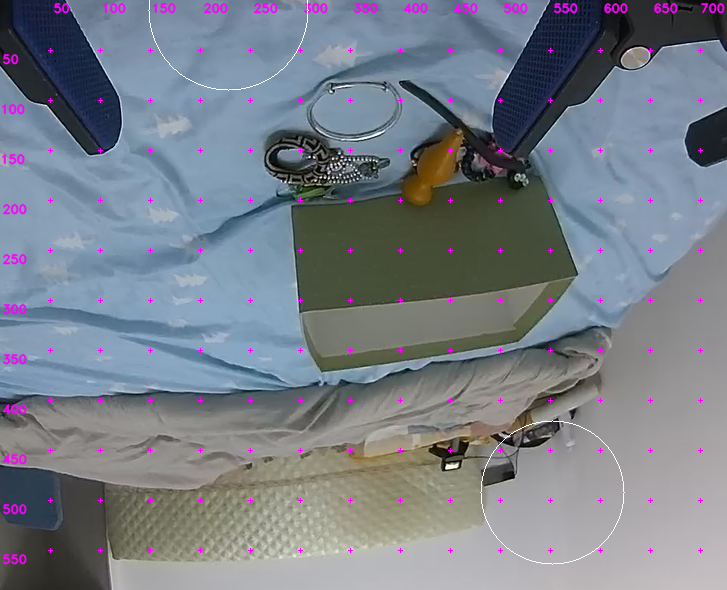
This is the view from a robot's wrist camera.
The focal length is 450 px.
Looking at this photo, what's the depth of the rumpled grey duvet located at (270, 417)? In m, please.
0.87 m
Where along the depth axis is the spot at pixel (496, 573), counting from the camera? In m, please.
1.76 m
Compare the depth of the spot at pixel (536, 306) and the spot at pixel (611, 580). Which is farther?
the spot at pixel (611, 580)
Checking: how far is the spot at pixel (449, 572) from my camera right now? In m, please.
1.76 m
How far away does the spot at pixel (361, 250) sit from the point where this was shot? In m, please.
0.36 m
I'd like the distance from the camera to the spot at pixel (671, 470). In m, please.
1.16 m
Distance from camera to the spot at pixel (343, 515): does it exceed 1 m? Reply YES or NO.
YES
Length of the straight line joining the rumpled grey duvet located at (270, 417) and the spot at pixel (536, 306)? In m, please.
0.61 m
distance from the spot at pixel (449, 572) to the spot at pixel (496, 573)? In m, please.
0.24 m
